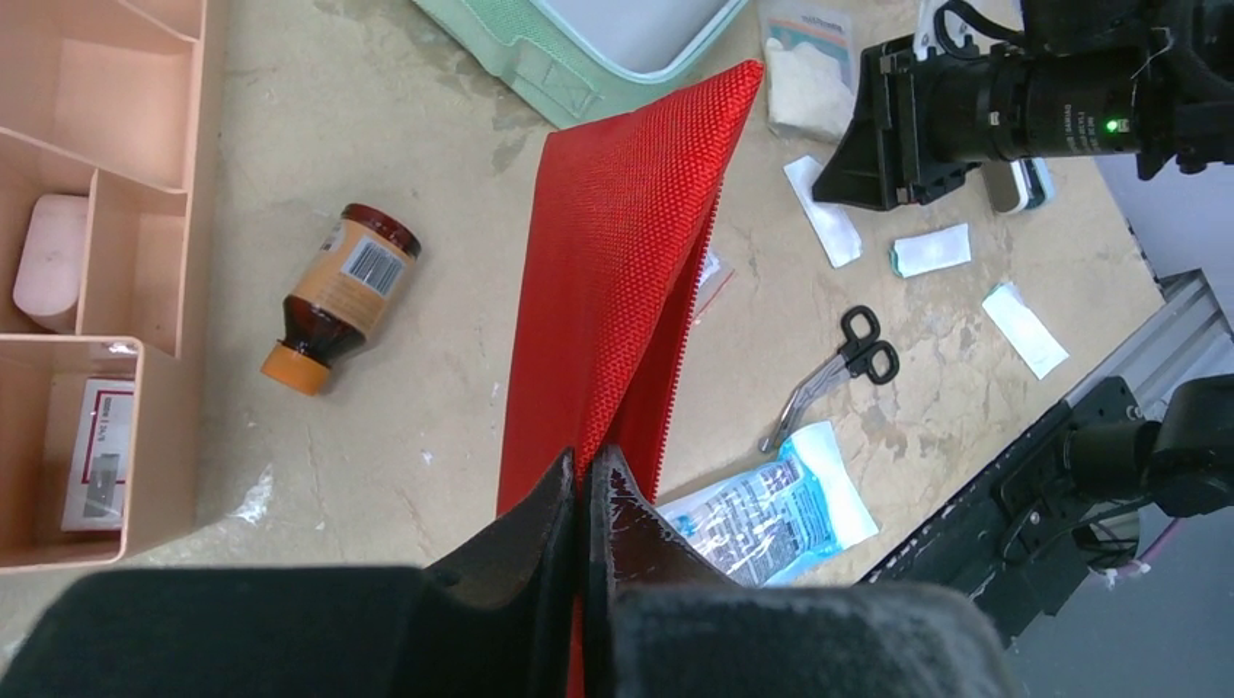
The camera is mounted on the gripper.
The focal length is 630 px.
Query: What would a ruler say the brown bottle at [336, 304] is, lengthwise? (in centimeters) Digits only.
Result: 9.7
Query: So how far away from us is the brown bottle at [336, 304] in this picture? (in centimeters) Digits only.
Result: 30.6
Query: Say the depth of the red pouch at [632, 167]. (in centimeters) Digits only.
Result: 13.5
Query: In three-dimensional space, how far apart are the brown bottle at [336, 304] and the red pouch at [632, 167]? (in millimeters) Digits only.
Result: 224
